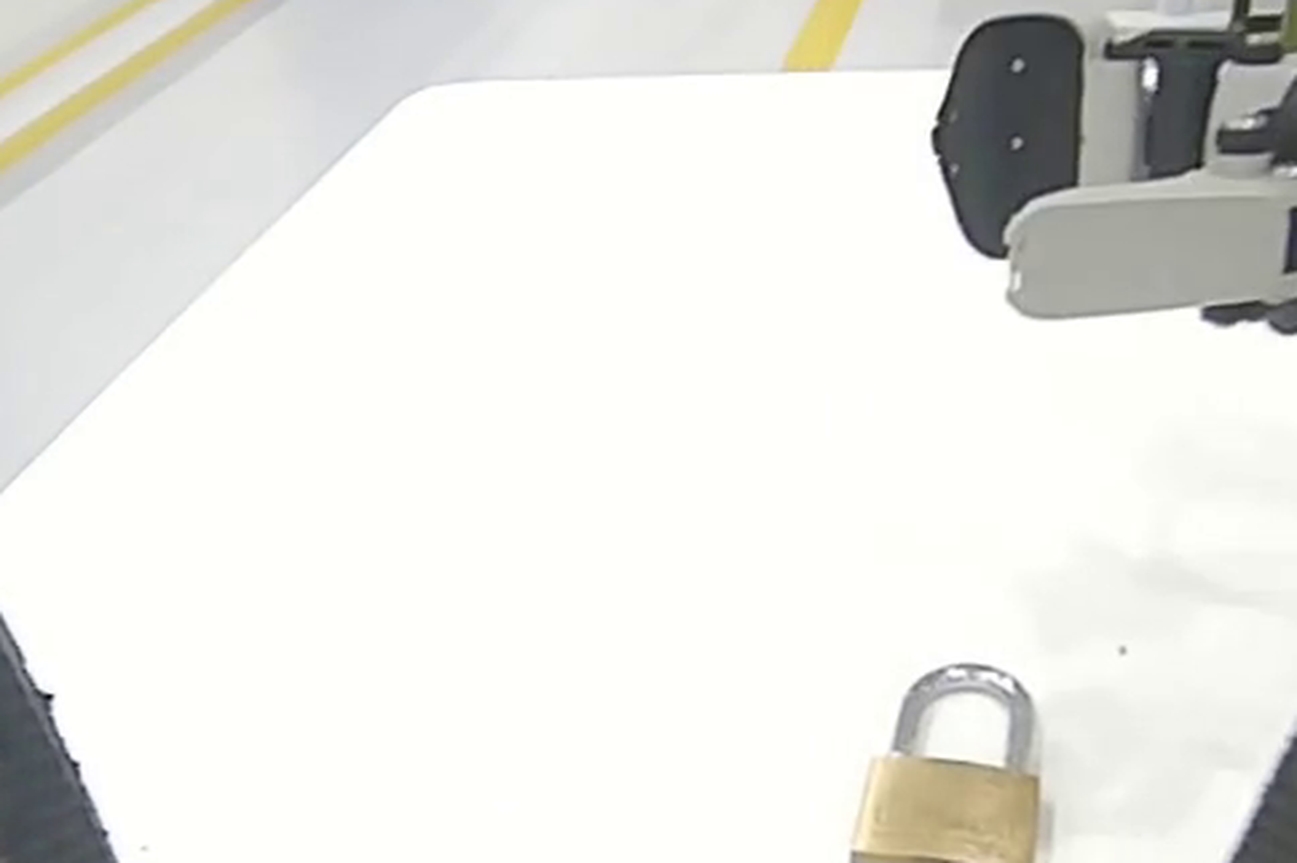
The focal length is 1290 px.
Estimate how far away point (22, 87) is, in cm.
282.8
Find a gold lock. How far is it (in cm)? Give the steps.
Location: (936, 818)
Endpoints: (876, 762), (1035, 786)
Span in pixels = √((1035 − 876)² + (786 − 762)²) = 161 px
True span ≈ 4.1 cm
Depth = focal length × true span ÷ span in pixels = 1290 × 4.1 ÷ 161 = 32.9 cm
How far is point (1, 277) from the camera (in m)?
2.20
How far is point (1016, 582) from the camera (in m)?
0.40
